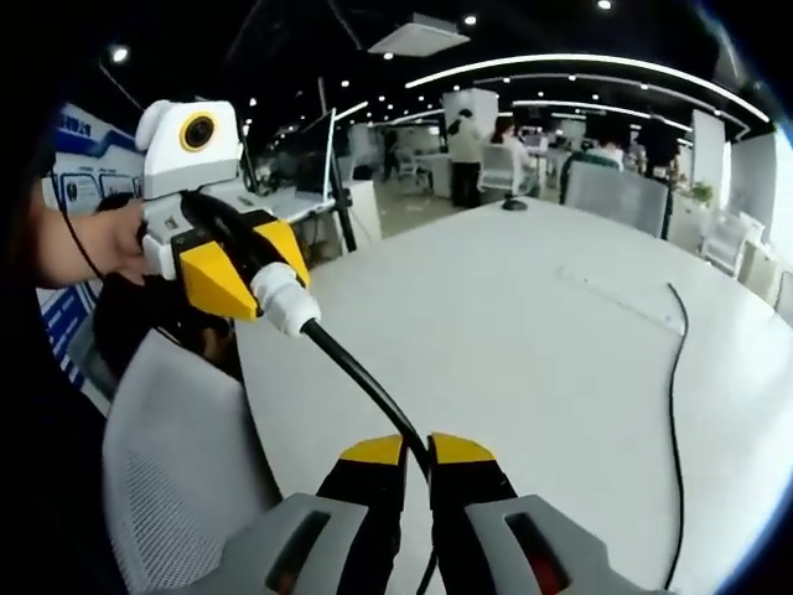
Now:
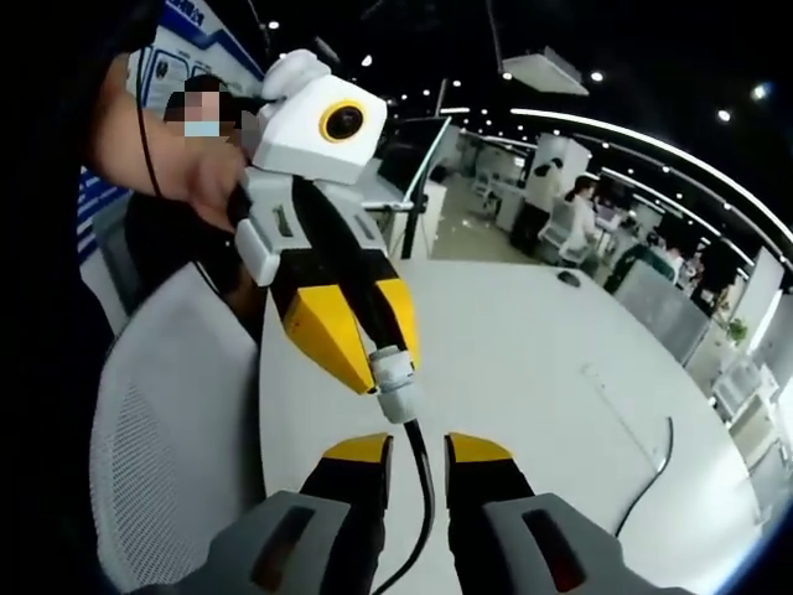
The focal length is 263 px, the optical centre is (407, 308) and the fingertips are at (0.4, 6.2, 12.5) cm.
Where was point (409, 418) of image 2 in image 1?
[299, 321]
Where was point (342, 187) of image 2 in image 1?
[223, 184]
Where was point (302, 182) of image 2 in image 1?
[188, 194]
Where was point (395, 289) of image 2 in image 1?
[274, 229]
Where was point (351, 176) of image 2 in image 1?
[226, 172]
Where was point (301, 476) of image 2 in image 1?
[316, 481]
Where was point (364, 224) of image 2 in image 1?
[246, 199]
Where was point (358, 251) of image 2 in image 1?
[237, 215]
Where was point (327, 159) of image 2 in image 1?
[199, 166]
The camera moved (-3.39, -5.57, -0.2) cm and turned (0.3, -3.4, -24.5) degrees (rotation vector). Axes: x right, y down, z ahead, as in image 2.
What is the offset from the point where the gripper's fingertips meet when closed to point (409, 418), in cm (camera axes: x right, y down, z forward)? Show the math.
In image 1: (299, 321)
Lens distortion: small
Without the rotation = (299, 321) rotated by (-0.3, 3.4, 24.5) degrees = (320, 280)
Disparity in y = 280 - 418 = -138 px
Pixels from centre = 280 - 308 = -28 px
Depth = (focal length · move down - pixels from centre · move ahead) / disparity = (263 · (-5.57) - (-28) · (-0.2)) / (-138) = (-1464.91 - 5.6) / (-138) = -1470.51 / (-138) = 10.7 cm
Right of the camera ≈ 0.1 cm
Down from the camera ≈ 4.8 cm
Offset = (right, down, depth) - fingertips = (0.1, 4.8, 10.7) - (0.4, 6.2, 12.5) = (-0.3, -1.4, -1.8) cm
Between the fingers? maybe
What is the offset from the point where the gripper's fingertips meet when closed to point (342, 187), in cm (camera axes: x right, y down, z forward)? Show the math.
In image 1: (223, 184)
Lens distortion: too large to triangulate
Depth by eye ≈ 16.3 cm
Right of the camera ≈ -4.5 cm
Down from the camera ≈ -8.3 cm
Offset = (right, down, depth) - fingertips = (-4.5, -8.3, 16.3) - (0.4, 6.2, 12.5) = (-4.9, -14.5, 3.8) cm
Between the fingers? no
